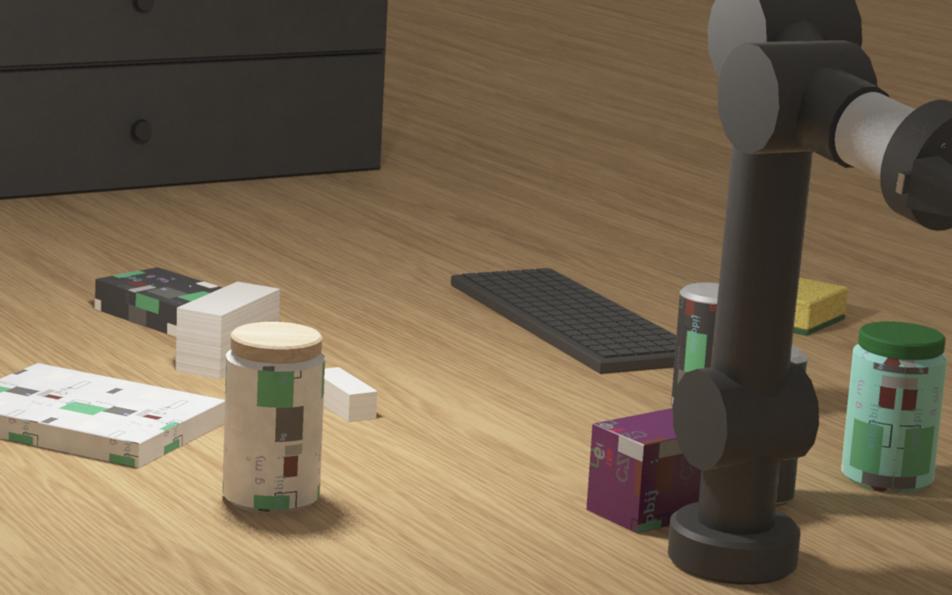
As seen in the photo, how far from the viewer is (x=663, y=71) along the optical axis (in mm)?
4256

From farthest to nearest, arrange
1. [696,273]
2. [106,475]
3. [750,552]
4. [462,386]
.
[696,273] > [462,386] > [106,475] > [750,552]

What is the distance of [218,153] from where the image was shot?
3.111m

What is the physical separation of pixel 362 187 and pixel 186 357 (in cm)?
90.7

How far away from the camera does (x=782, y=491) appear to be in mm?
2003

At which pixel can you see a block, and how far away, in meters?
(349, 396), 2.163 meters

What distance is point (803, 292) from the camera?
258.2 centimetres

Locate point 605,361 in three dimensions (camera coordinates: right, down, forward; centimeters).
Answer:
(13.1, 6.5, 236.3)

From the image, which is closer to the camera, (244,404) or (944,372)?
(244,404)

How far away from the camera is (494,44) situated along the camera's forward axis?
444.6 centimetres

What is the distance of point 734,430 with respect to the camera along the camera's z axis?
179.3 cm

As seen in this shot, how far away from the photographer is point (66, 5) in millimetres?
2939

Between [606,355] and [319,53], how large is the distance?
0.957m

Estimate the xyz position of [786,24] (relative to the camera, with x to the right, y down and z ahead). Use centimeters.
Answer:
(22.9, -20.1, 171.4)

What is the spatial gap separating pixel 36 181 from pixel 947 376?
1.210 m

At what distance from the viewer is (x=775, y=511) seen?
1.858 m

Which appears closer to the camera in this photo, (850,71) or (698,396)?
(850,71)

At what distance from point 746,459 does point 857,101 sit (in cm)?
33.4
